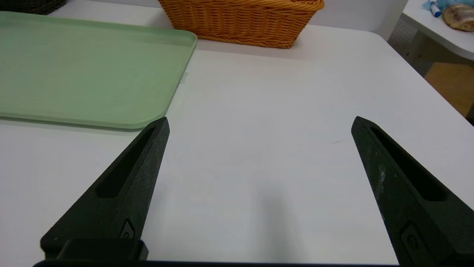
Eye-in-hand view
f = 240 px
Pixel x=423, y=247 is 4.6in above the tabletop.
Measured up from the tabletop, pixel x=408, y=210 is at 4.7in.
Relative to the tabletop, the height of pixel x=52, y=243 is 4.7in.
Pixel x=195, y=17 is 1.6in above the tabletop.
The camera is 7.2in above the tabletop.
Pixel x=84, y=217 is 4.7in above the tabletop.
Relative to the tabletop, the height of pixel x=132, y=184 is 4.5in.
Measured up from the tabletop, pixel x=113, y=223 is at 4.6in.
